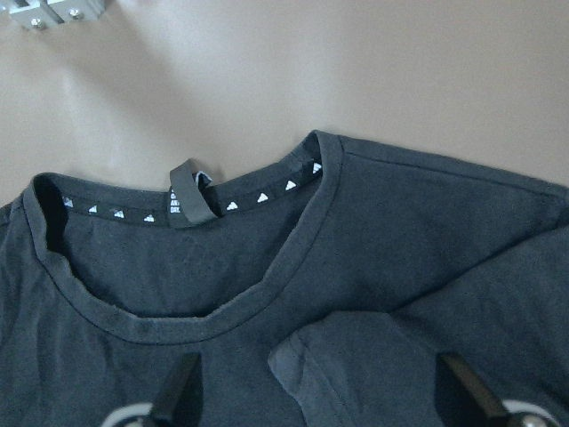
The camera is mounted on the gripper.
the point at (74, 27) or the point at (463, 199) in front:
The point at (463, 199)
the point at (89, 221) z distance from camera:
29 cm
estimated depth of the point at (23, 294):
28 cm
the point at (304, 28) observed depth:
30 cm
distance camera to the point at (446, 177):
27 cm
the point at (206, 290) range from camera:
27 cm
